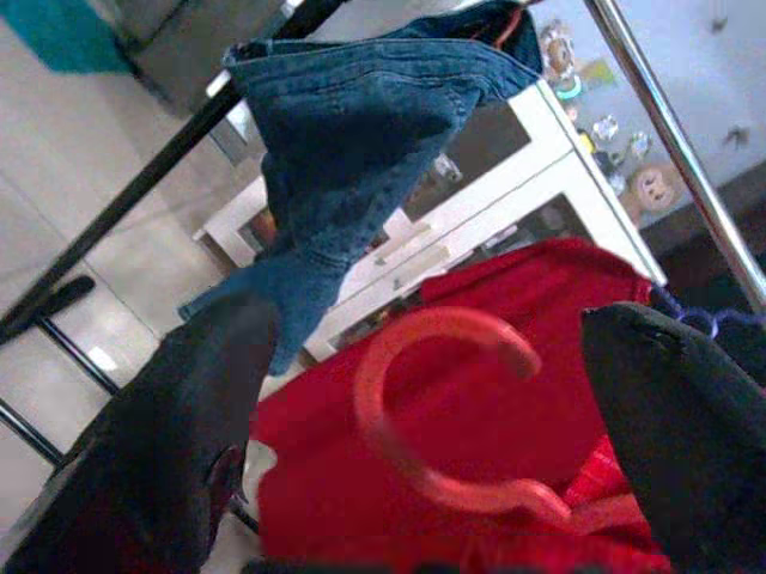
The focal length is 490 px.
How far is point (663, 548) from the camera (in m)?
0.078
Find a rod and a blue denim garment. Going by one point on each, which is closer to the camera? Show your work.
Rod: pixel (14, 421), depth ≈ 66.4 cm
Blue denim garment: pixel (354, 116), depth ≈ 41.1 cm
Compare the depths: 41.1 < 66.4
Closer: blue denim garment
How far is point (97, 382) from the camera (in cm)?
79.7
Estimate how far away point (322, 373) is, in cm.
77.0
